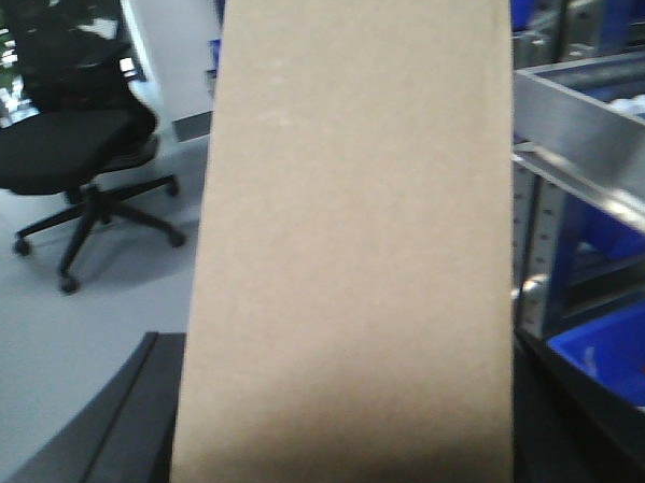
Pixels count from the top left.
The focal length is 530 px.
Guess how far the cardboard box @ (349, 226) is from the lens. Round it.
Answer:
0.08m
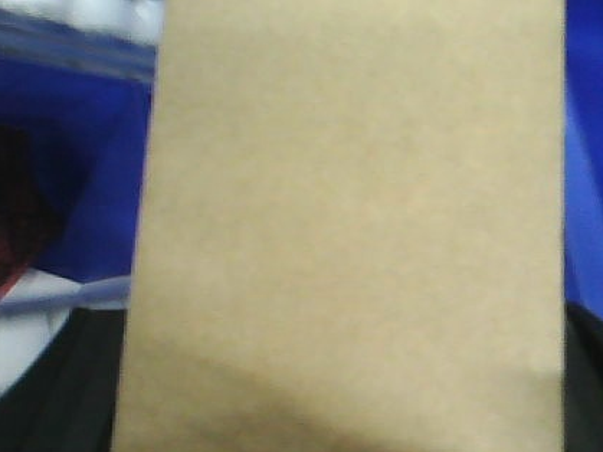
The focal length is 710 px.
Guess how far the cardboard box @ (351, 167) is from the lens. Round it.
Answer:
0.09m
